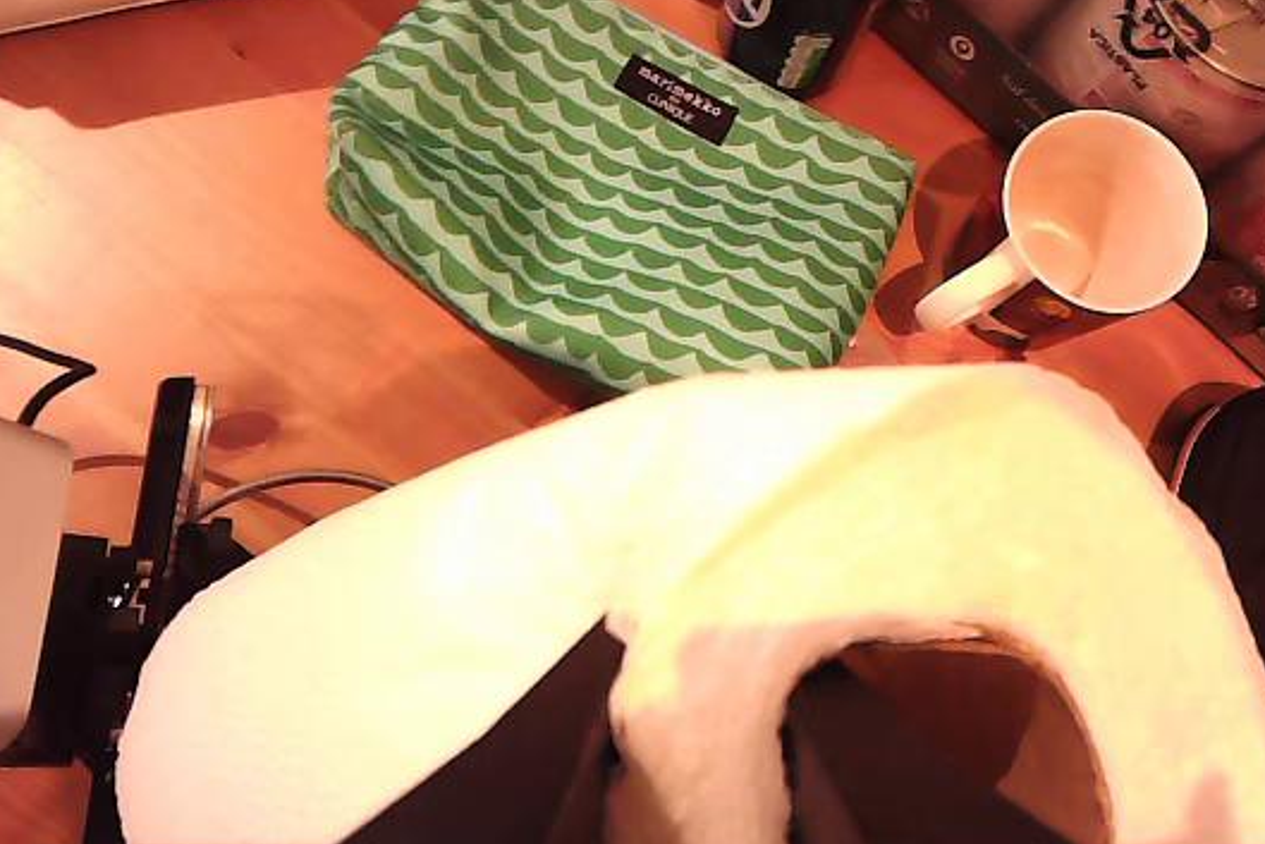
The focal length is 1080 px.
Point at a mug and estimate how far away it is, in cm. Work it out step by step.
Position in the image: (1094, 225)
Edges: (1013, 346), (1159, 132)
Apparent size = √((1159 − 1013)² + (346 − 132)²) = 259 px
True size ≈ 10.3 cm
Distance from the camera = focal length × true size / apparent size = 1080 × 10.3 / 259 = 42.9 cm
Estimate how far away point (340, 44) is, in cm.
47.5
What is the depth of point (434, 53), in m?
0.444
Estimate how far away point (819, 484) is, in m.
0.105
